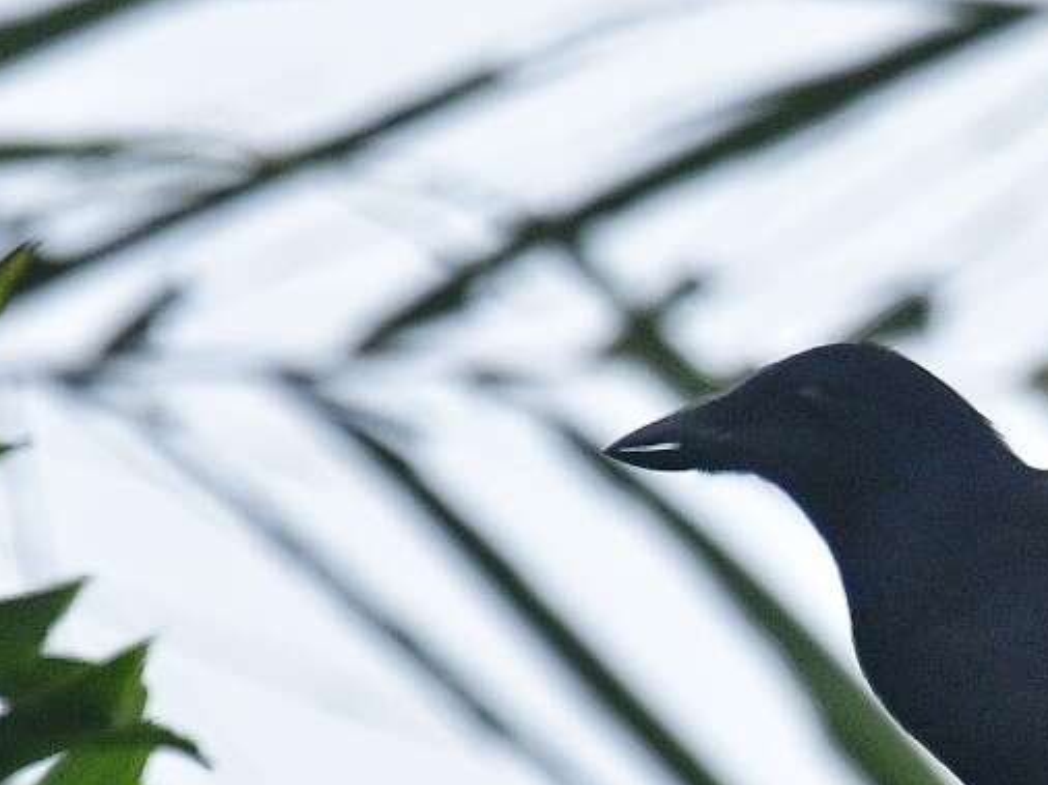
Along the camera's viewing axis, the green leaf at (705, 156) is 1244 mm out.
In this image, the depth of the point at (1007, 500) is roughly 1169 mm.
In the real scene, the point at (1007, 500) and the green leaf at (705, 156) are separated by 145 mm, point to point.
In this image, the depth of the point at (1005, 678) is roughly 1110 mm.
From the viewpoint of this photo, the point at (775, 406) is 1189 mm away.
